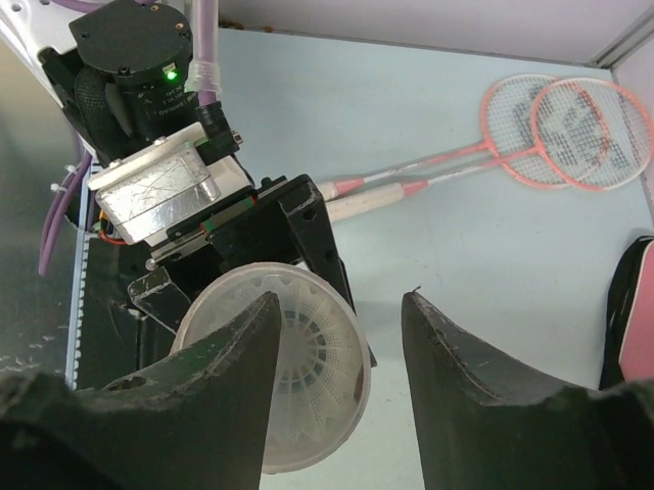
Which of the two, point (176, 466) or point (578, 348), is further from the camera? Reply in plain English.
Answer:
Of point (176, 466) and point (578, 348), the more distant from the viewpoint is point (578, 348).
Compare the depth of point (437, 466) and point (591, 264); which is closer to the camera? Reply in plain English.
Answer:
Looking at point (437, 466) and point (591, 264), what sits nearer the lens is point (437, 466).
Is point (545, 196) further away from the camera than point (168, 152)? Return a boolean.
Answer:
true
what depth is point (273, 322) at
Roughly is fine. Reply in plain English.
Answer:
The camera sees point (273, 322) at a depth of 133 millimetres.
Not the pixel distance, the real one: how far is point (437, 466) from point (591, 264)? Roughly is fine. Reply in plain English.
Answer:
Measured point to point, point (437, 466) and point (591, 264) are 672 millimetres apart.
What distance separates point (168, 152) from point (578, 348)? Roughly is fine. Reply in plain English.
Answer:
The vector from point (168, 152) to point (578, 348) has a length of 624 millimetres.
